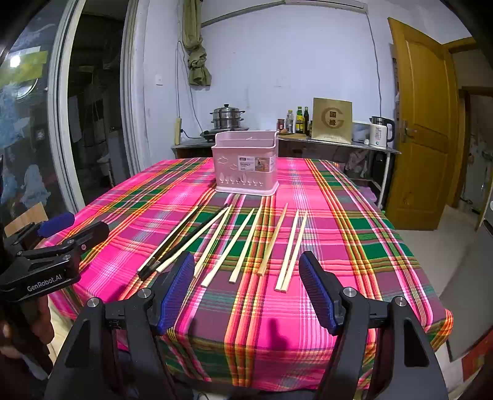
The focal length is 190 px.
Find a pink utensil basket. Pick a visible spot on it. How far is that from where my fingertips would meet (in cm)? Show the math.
Where the fingertips would meet: pixel (246, 258), depth ≈ 12.9 cm
Pink utensil basket: pixel (245, 157), depth ≈ 40.2 cm
Forward = object depth − fingertip depth = 40.2 − 12.9 = 27.3 cm
Right of the fingertips ≈ 0.0 cm
Down from the fingertips ≈ -14.2 cm
Straight-line distance = √(forward² + right² + down²) = √(27.3² + 0.0² + (-14.2)²) = 30.8 cm
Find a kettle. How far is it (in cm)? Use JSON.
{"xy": [379, 138], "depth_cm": 104.0}
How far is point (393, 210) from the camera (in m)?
1.268
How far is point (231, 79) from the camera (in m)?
1.537
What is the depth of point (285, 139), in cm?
123.2
